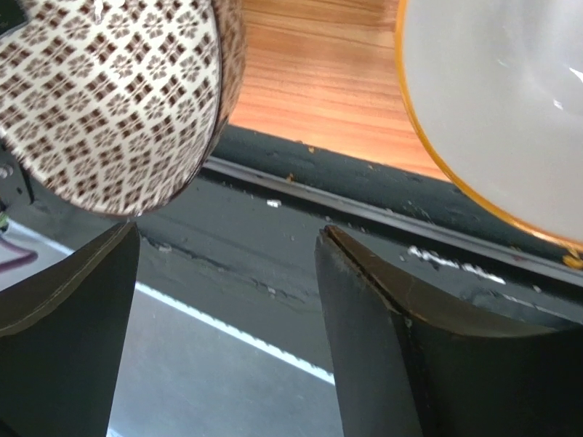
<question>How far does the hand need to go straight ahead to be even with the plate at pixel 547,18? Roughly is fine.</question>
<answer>5 centimeters in the pointing direction.</answer>
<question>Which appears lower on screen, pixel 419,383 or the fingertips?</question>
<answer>In the 2D image, pixel 419,383 appears lower than the fingertips.</answer>
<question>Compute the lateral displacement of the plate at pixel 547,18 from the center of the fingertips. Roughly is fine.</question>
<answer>Something like 10 centimeters to the right.</answer>
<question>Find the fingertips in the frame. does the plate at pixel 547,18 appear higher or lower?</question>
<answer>In the frame, the plate at pixel 547,18 appears higher than the fingertips.</answer>
